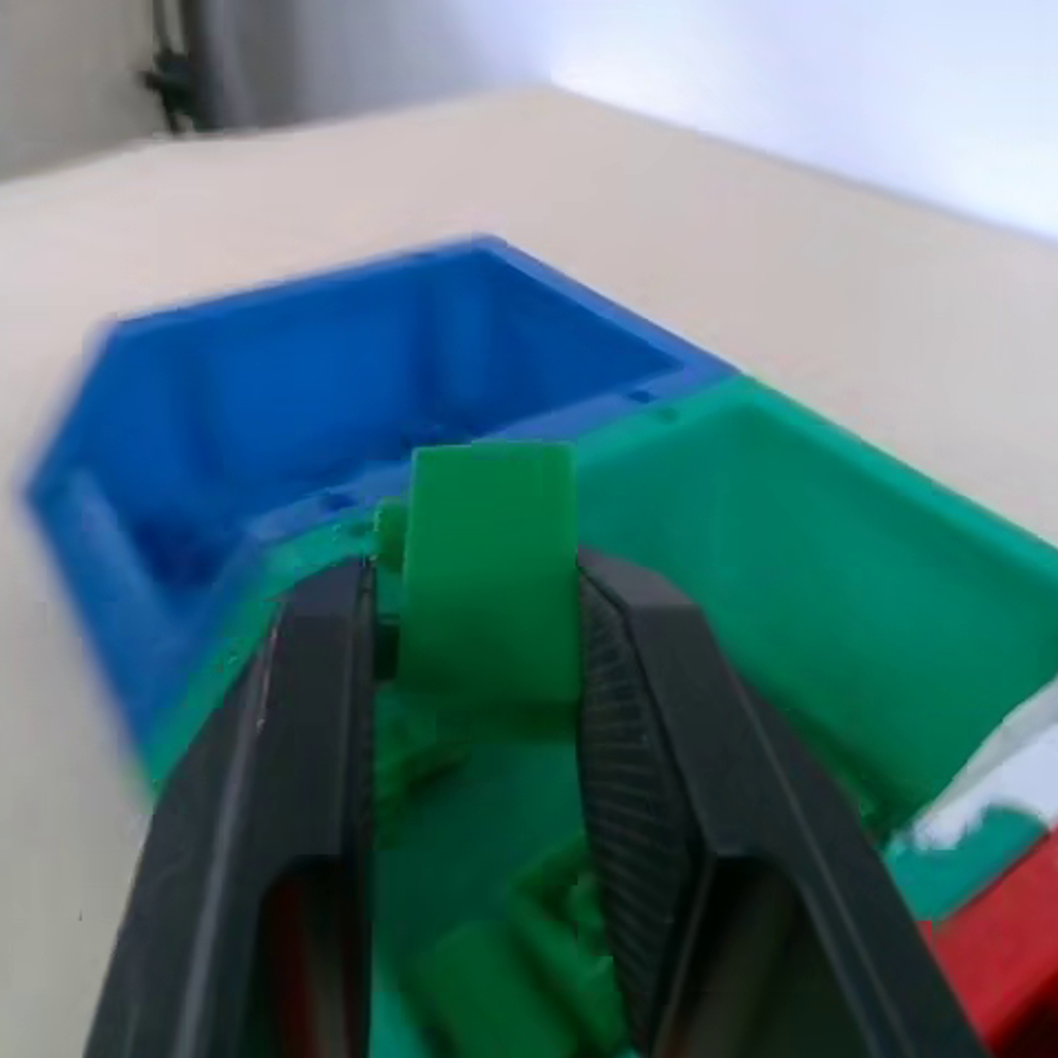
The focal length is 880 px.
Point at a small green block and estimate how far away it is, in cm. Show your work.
Pixel: (492, 572)
Endpoints: (489, 443), (489, 702)
Size in the image = 702 - 443 = 259 px
Actual size ≈ 2.8 cm
Depth = focal length · actual size / size in the image = 880 · 2.8 / 259 = 9.5 cm
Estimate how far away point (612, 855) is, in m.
0.07
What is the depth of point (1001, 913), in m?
0.12
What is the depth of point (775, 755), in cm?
6.2
